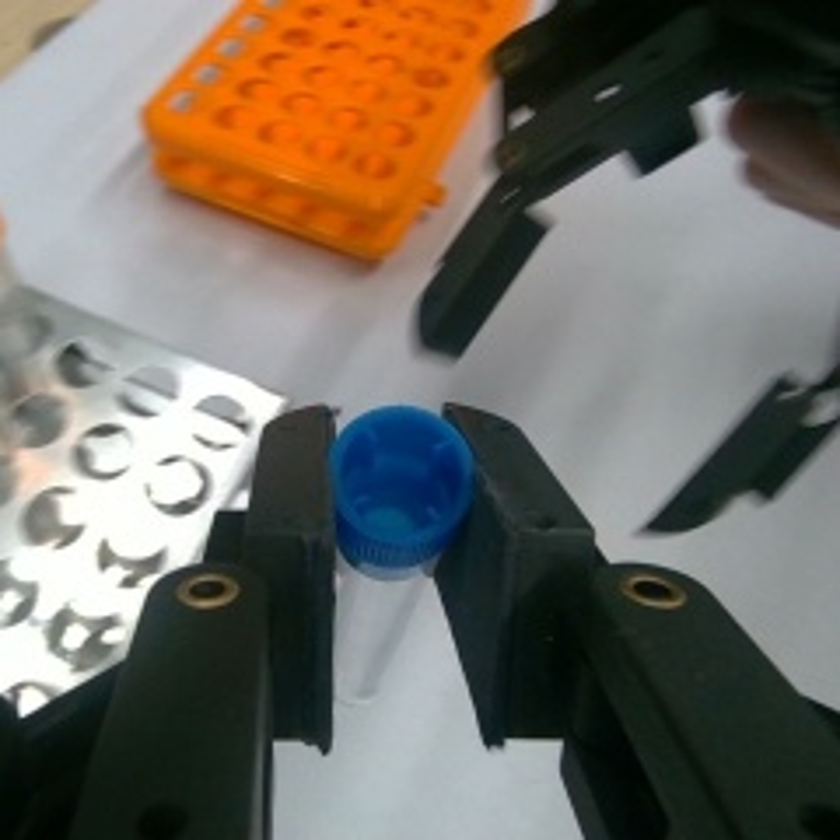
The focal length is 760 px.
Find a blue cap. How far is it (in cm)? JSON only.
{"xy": [400, 453], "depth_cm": 9.9}
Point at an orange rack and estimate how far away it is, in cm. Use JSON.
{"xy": [306, 113], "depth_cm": 34.0}
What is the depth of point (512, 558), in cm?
7.7
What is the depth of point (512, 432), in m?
0.10
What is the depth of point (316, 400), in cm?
31.6
